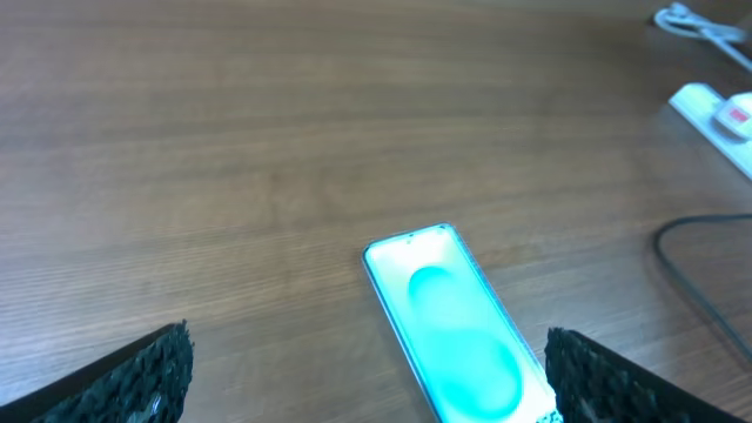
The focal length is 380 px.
From the end effector fingertips to the phone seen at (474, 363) it is 14.1cm.
